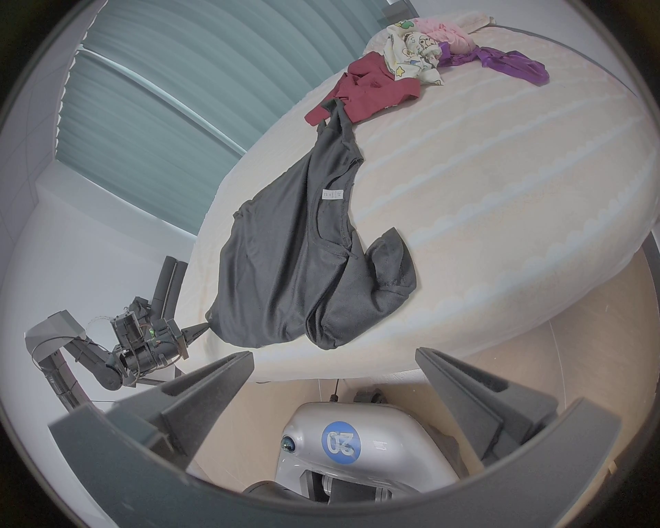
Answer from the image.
### how far away is the spot at (x=477, y=242) from the spot at (x=193, y=238)
(Unit: cm) Round it. Leave out the unit.
304

### how far away is the spot at (x=232, y=244) from the spot at (x=265, y=263)
(Unit: cm) Round it. Leave out the unit.
22

### how far away is the spot at (x=296, y=294) from the spot at (x=440, y=317)
(Unit: cm) Round it. Leave out the unit.
17

### Tell me how far into the scene the spot at (x=477, y=242) sits, measured from the camera. (Unit: cm) Round it. Leave out the unit.
13

### Depth to the spot at (x=296, y=294), please. (Unit: cm) Round it. Leave out the unit.
23

### Work out how far the spot at (x=232, y=244) is from the camera's viewpoint. (Unit: cm) Round it. Leave out the unit.
47

